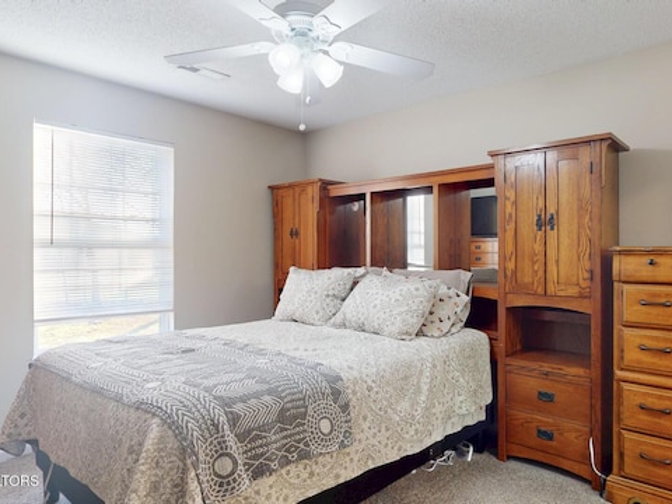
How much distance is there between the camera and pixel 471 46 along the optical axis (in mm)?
2700

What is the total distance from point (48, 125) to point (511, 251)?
3138 millimetres

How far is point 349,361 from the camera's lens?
214 cm

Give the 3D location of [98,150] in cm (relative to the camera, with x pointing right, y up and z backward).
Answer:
(-170, 73, -356)

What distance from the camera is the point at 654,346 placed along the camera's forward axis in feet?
6.88

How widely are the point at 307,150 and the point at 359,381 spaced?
129 inches

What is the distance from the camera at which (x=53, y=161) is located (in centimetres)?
336

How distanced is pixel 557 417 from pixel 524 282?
79cm

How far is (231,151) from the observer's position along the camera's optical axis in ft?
14.0

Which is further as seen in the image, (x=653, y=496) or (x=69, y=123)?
(x=69, y=123)

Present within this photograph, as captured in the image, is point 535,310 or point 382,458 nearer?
point 382,458

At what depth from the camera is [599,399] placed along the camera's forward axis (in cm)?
236

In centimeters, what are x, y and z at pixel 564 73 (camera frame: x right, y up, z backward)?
(152, 118, -297)

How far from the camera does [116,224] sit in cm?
366

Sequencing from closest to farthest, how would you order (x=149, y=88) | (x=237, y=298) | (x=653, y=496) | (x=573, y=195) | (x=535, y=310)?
(x=653, y=496) < (x=573, y=195) < (x=535, y=310) < (x=149, y=88) < (x=237, y=298)

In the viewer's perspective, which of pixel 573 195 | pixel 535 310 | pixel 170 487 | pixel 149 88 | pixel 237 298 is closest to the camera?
pixel 170 487

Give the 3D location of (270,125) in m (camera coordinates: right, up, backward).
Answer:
(-0.61, 1.21, -4.54)

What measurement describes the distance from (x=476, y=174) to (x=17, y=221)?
9.82 ft

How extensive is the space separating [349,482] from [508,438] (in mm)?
1225

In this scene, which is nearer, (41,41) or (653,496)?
(653,496)

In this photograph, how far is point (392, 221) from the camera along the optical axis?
3.87 m

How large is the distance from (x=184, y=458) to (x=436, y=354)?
1.39 metres

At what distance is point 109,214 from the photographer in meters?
3.63
